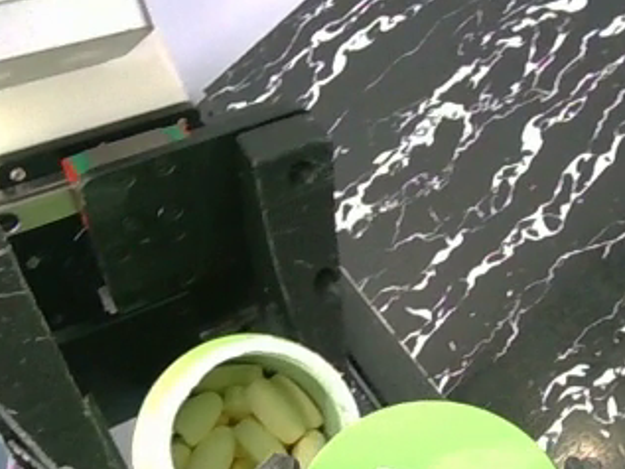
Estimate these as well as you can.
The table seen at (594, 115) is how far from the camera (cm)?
Approximately 53.3 centimeters.
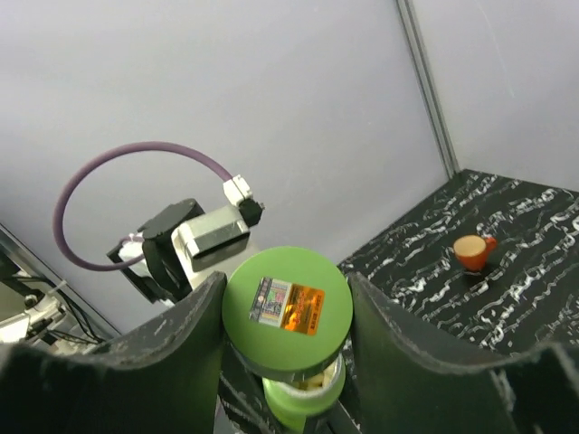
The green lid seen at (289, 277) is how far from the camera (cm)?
Approximately 13.3 centimeters.
